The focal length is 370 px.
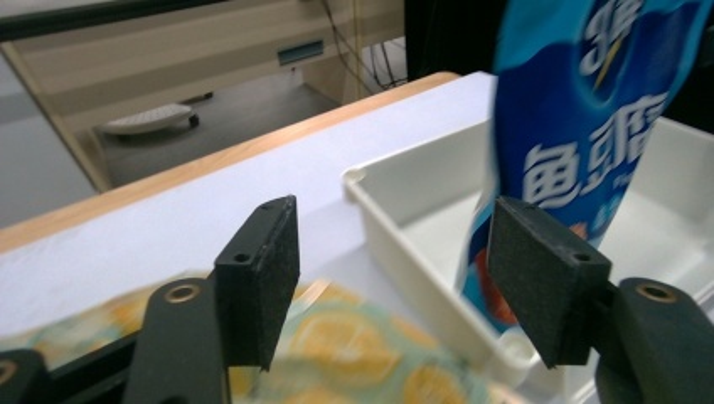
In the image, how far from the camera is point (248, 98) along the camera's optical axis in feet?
6.81

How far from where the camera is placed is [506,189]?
6.81 inches

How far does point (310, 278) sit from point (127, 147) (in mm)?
1808

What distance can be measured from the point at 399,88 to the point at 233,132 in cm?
132.5

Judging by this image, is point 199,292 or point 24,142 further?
point 24,142

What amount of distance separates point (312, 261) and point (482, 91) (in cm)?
41.7

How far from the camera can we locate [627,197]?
14.42 inches

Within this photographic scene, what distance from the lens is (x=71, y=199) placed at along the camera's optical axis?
1.28 metres

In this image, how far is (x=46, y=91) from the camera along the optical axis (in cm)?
112.1

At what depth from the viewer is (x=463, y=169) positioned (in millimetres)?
371

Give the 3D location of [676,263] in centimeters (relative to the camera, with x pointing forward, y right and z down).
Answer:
(30.2, 26.5, 5.1)

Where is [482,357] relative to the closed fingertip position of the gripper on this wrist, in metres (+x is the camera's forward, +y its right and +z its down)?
(0.085, 0.058, 0.077)

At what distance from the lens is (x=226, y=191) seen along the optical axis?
426mm

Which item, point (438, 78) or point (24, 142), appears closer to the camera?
point (438, 78)

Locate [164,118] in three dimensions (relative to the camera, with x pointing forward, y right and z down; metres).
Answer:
(1.731, -0.920, -0.398)

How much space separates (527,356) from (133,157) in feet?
6.18

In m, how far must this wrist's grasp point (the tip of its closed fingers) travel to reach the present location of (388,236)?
0.15

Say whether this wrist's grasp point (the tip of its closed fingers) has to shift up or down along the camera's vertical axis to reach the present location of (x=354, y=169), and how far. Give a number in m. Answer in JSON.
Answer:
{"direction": "up", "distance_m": 0.035}

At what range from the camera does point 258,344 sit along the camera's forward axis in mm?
72

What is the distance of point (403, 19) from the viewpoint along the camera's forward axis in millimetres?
1693

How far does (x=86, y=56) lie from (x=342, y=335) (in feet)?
4.51

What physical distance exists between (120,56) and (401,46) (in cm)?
124.4

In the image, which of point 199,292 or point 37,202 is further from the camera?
point 37,202

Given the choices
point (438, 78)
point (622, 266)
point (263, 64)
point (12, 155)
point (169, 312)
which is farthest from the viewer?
point (263, 64)

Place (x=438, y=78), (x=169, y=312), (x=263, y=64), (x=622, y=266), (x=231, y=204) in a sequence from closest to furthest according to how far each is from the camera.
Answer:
(x=169, y=312), (x=622, y=266), (x=231, y=204), (x=438, y=78), (x=263, y=64)

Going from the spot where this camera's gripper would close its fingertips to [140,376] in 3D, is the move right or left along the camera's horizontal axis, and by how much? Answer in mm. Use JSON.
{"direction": "left", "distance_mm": 38}

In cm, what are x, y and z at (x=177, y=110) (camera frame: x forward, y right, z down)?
(178.7, -88.3, -45.3)
